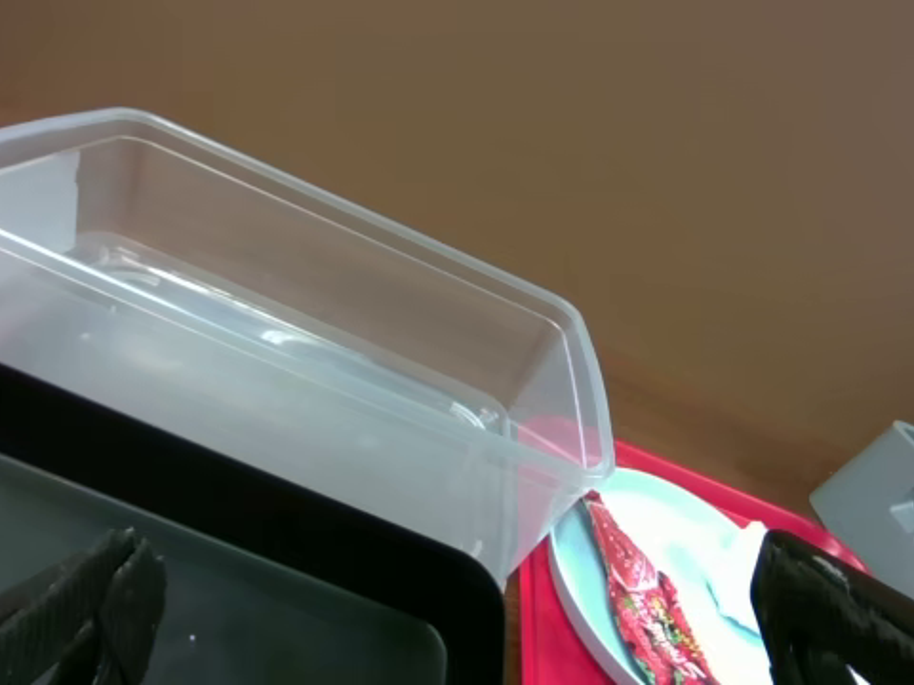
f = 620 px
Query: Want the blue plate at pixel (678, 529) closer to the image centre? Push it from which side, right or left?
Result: right
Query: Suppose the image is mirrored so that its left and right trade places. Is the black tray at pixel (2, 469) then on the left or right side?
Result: right
